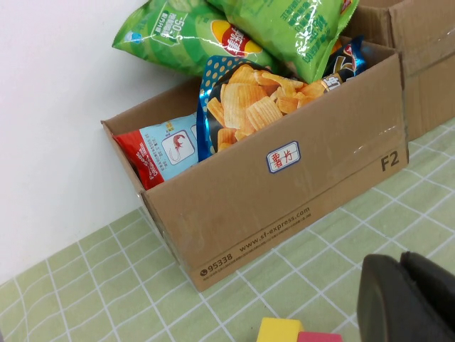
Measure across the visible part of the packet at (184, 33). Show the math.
Physical size: about 17.4 cm
Opposite edges: (130, 15), (277, 64)
Apparent size = sqrt((277 - 130)^2 + (64 - 15)^2) = 155 px
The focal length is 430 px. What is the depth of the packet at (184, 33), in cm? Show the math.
Depth = focal length * physical size / apparent size = 430 * 17.4 / 155 = 48.3 cm
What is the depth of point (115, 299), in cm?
52.0
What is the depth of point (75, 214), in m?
0.62
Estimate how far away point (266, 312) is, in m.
0.44
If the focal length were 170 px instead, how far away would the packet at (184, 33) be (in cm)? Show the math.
Depth = focal length * physical size / apparent size = 170 * 17.4 / 155 = 19.1 cm
